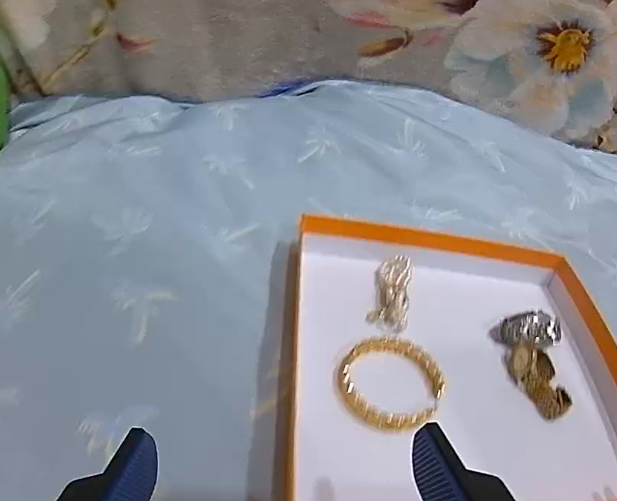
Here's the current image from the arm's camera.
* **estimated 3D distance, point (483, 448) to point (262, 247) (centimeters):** 19.5
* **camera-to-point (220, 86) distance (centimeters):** 48.5
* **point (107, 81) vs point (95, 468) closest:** point (95, 468)
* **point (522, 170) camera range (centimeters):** 42.8
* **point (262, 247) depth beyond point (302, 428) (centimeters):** 11.3
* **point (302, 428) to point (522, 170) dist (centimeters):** 34.7
